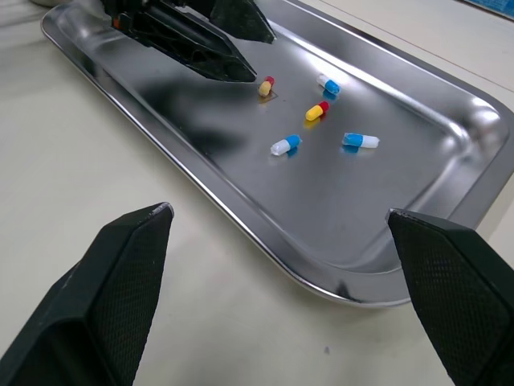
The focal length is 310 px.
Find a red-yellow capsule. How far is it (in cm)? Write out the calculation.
Location: (265, 88)
Endpoints: (261, 96), (271, 76)
Apparent size = √((271 - 261)² + (96 - 76)²) = 22 px
Physical size ≈ 1.7 cm
Distance = focal length × physical size / apparent size = 310 × 1.7 / 22 = 24.0 cm
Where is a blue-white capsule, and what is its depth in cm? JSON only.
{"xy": [331, 86], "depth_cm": 23.6}
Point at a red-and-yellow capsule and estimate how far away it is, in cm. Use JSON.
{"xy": [320, 108], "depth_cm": 21.6}
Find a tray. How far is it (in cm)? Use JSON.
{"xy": [313, 205], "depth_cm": 16.9}
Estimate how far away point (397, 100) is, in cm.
24.5
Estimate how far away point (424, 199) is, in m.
0.181
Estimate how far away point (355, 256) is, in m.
0.149
